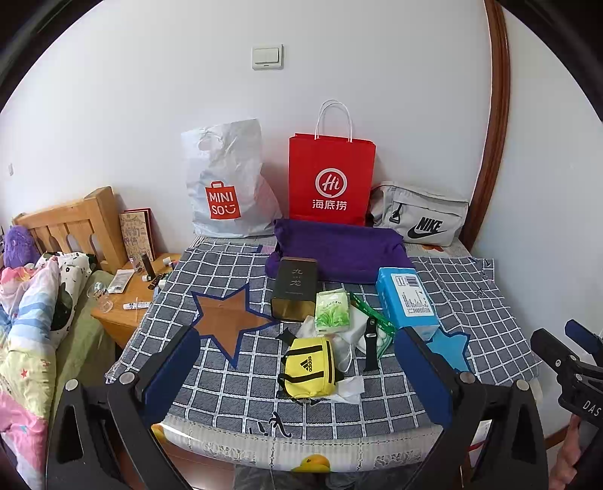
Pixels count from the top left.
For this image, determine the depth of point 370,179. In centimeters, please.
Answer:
57.9 centimeters
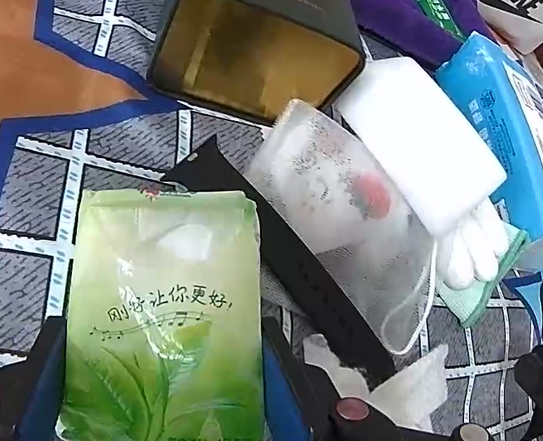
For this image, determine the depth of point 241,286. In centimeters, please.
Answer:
10.8 centimeters
